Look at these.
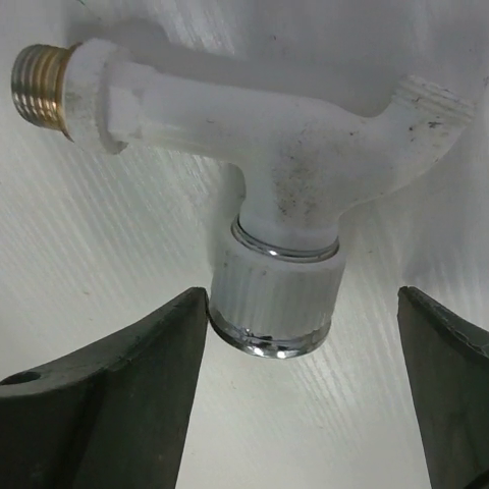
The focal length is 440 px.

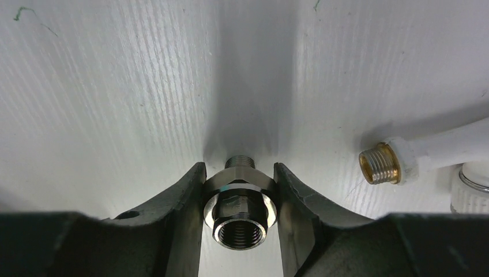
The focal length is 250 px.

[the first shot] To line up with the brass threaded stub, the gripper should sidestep left.
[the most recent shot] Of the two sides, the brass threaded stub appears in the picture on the right.
